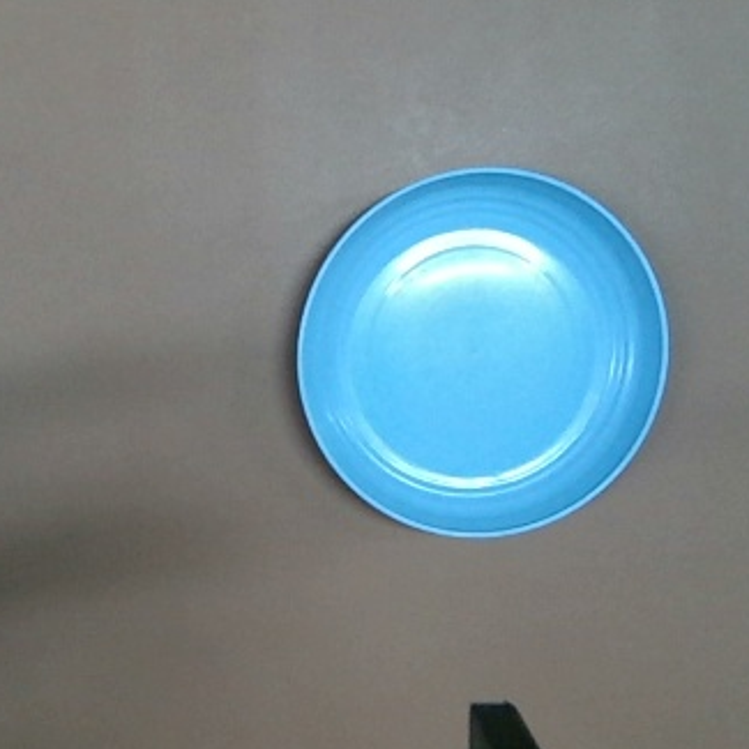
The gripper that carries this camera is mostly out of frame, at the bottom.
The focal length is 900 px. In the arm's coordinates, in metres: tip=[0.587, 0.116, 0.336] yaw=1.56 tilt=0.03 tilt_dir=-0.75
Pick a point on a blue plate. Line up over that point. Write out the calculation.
Blue plate: pixel (485, 326)
Spot straight below the gripper: (253, 417)
Offset right in the picture ≈ 0.127 m
Offset up in the picture ≈ 0.049 m
Picture right, in the arm's axes = (cos(yaw), sin(yaw)) = (cos(1.56), sin(1.56)) = (0.011, 1.000)
Picture up, in the arm's axes = (-sin(yaw), cos(yaw)) = (-1.000, 0.011)
Move = offset right * picture right + offset up * picture up = 0.127 * (0.011, 1.000) + 0.049 * (-1.000, 0.011) = (-0.048, 0.128) m
New position = tip + move = (0.587, 0.116) + (-0.048, 0.128) = (0.539, 0.244) m
Length of the move = sqrt((-0.048)^2 + 0.128^2) = 0.137 m
Lined up already (within 0.02 m)? 0.137 >= 0.02, so no
